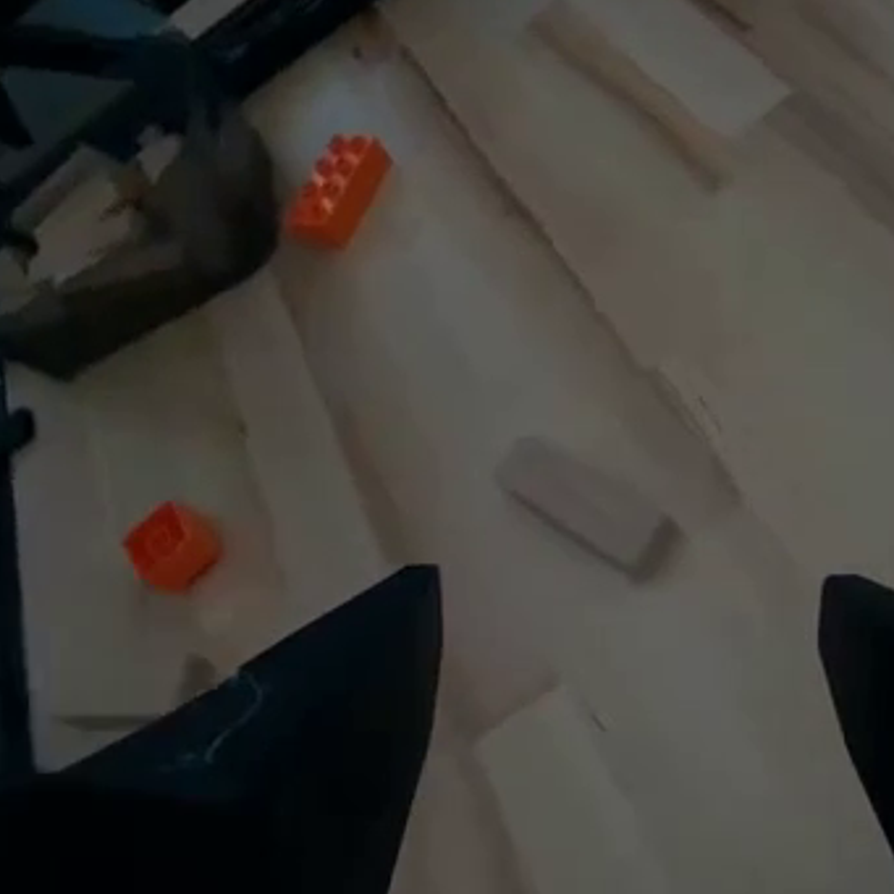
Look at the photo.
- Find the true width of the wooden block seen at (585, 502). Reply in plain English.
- 0.026 m
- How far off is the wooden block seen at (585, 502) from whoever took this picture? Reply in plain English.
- About 0.329 m.
